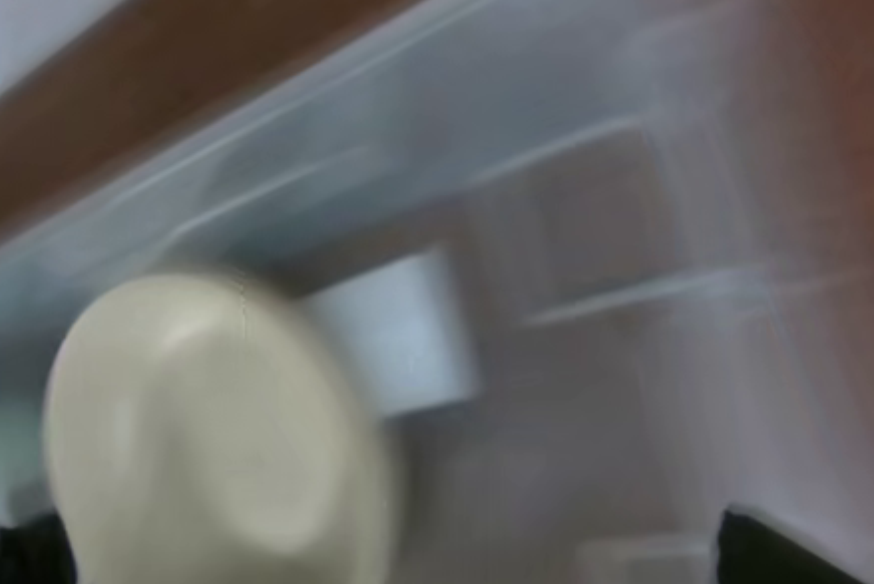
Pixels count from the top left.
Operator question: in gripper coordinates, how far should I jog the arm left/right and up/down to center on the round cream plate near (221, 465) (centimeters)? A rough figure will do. left 9 centimeters, down 17 centimeters
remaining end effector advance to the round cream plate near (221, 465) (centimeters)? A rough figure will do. 23 centimeters
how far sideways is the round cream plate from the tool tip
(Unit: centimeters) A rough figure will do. left 9 centimeters
